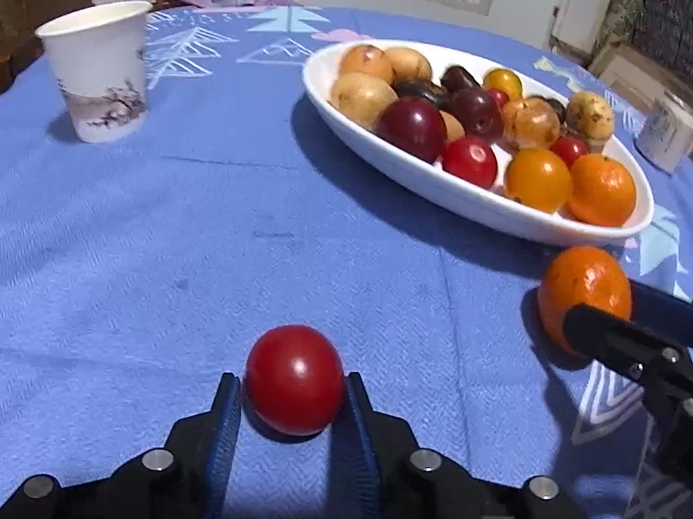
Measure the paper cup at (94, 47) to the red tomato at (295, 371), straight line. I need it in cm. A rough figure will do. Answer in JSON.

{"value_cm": 20}

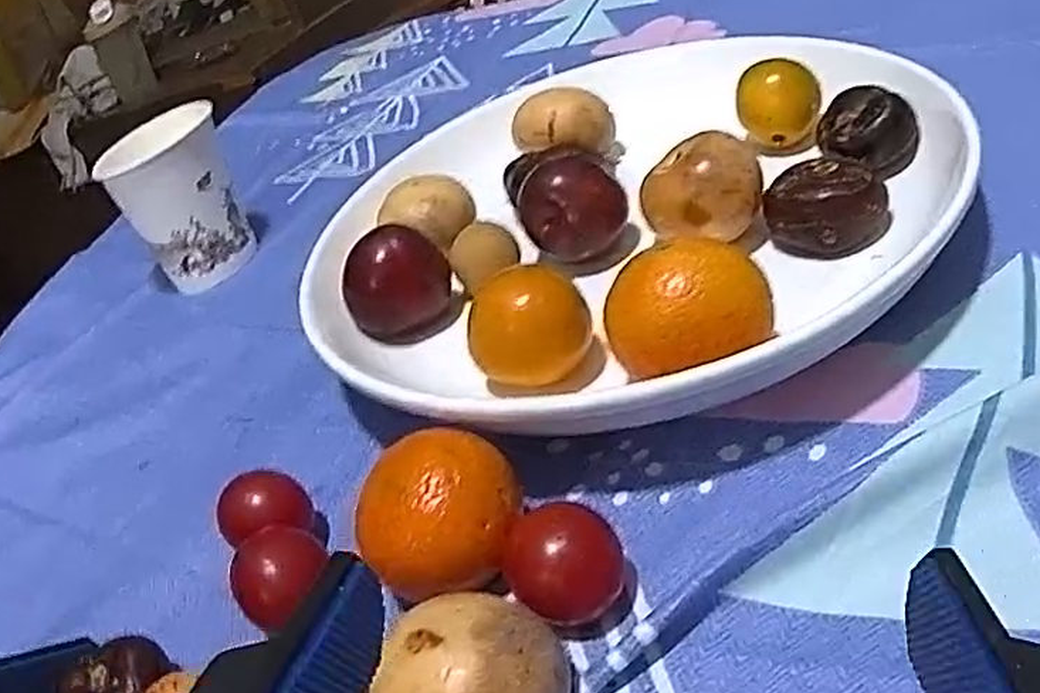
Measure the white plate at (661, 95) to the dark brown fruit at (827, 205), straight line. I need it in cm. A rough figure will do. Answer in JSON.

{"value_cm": 15}

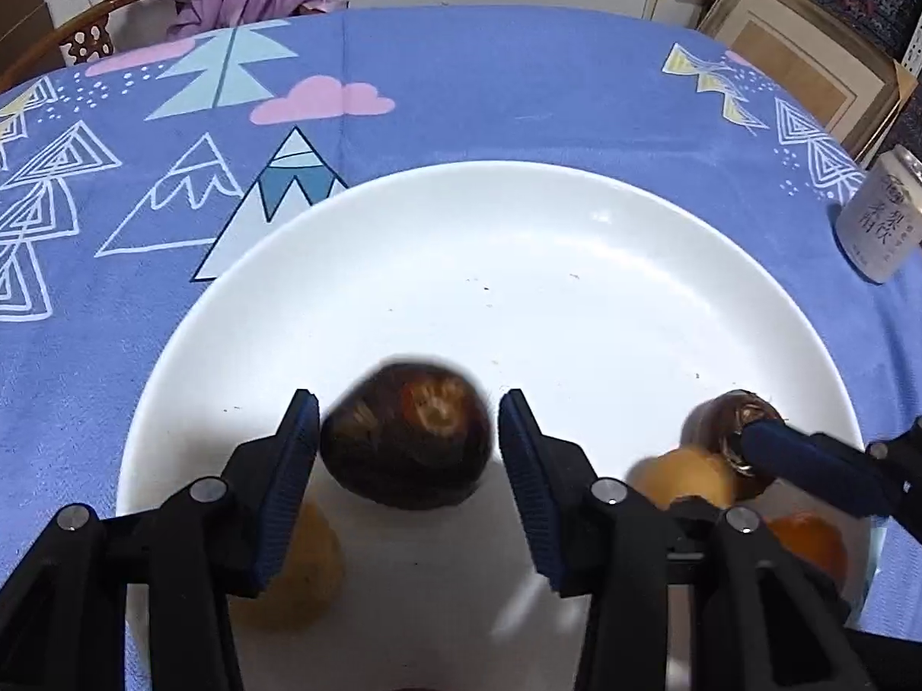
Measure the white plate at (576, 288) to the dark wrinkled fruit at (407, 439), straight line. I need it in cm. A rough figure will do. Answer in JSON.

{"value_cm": 10}

